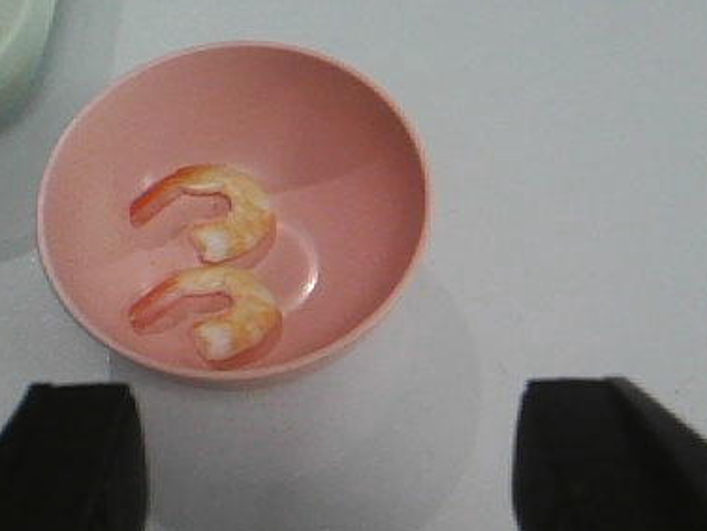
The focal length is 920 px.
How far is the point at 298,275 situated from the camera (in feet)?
1.166

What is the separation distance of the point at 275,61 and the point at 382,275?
94 mm

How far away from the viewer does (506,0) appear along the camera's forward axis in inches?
17.18

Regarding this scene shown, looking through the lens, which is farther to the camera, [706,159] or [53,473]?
[706,159]

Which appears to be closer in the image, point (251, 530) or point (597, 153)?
point (251, 530)

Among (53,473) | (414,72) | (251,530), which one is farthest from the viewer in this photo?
(414,72)

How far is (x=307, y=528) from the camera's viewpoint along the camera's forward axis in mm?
324

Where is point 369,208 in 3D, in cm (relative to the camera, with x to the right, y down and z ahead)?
(0.6, -2.2, 35.2)

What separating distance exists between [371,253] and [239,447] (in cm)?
8.5

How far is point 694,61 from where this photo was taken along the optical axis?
0.420 metres

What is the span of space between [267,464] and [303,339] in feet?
0.149

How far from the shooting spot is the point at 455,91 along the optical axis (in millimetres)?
411

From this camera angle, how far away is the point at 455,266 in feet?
1.218

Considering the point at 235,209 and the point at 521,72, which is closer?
the point at 235,209

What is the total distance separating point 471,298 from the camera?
1.196 ft

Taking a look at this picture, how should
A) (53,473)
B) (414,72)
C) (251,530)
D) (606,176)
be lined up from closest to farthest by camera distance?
(53,473), (251,530), (606,176), (414,72)

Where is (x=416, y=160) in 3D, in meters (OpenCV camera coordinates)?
(0.022, -0.037, 0.325)

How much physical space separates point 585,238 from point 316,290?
0.367ft

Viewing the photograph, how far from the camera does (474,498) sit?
0.329 meters

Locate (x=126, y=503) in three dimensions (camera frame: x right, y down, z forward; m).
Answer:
(-0.025, 0.026, 0.102)

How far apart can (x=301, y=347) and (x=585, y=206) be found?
13.4 centimetres

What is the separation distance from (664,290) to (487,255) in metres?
0.068

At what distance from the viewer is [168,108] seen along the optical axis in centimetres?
35.2
